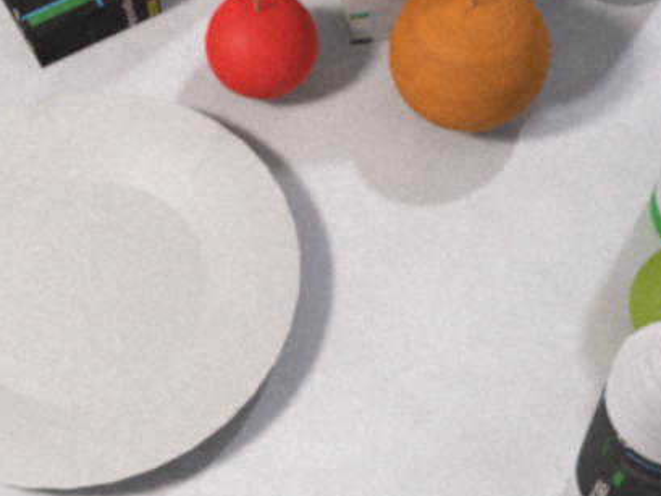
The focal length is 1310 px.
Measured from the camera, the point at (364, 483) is 613 millimetres away.
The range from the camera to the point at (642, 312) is 608 millimetres.
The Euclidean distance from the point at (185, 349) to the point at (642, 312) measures 218 millimetres.
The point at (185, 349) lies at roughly 643 millimetres from the camera.
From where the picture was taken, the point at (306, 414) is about 630 millimetres away.
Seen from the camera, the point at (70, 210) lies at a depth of 684 millimetres.
